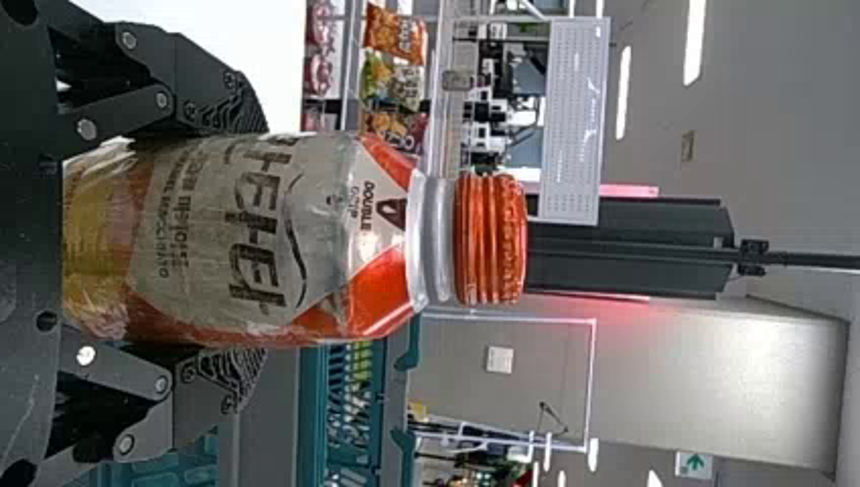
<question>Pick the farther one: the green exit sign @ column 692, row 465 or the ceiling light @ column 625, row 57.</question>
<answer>the ceiling light</answer>
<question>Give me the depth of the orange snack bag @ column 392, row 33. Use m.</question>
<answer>1.488 m</answer>
